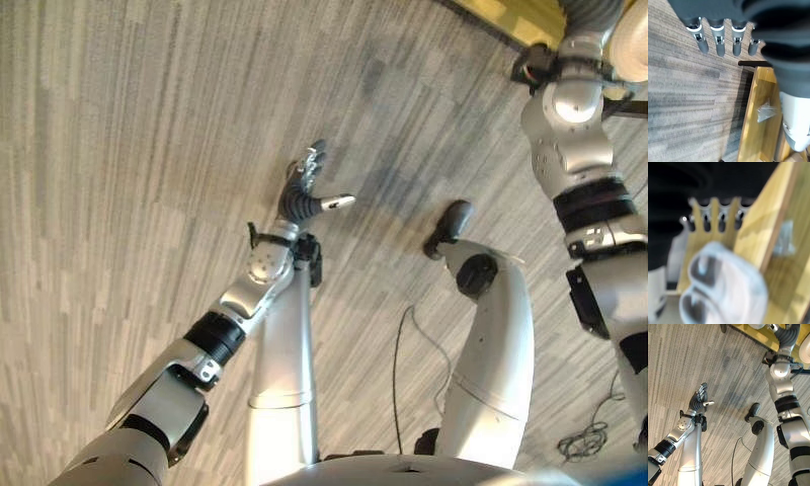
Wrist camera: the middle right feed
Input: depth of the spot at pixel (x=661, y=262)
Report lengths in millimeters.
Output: about 80 mm
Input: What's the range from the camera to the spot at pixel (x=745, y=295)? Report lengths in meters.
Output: about 0.191 m
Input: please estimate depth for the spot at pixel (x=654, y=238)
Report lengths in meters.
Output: about 0.059 m
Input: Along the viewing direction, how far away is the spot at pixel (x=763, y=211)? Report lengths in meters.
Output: about 0.225 m
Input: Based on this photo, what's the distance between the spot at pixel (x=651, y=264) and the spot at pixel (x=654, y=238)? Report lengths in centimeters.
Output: about 3.0 cm
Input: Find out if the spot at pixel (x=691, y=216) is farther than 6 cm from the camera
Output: yes
